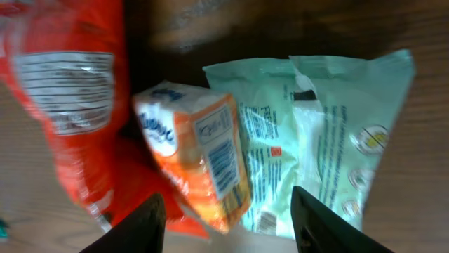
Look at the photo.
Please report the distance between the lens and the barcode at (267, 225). 14.1 centimeters
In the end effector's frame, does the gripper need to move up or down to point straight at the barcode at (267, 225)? Down
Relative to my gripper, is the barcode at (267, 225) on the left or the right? Right
